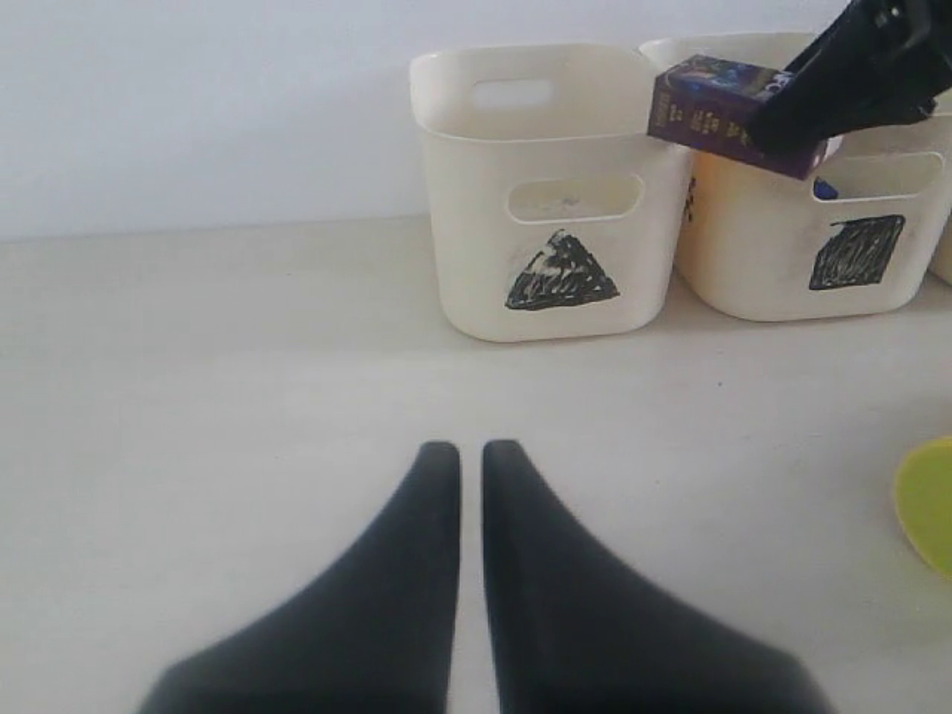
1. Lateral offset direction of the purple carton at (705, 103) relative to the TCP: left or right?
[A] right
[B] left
A
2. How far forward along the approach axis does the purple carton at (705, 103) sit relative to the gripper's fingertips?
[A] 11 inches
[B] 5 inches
A
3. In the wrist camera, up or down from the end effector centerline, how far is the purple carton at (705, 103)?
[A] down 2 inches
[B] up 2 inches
B
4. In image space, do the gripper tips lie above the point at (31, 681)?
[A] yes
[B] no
A
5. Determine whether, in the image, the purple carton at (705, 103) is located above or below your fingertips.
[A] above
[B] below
A
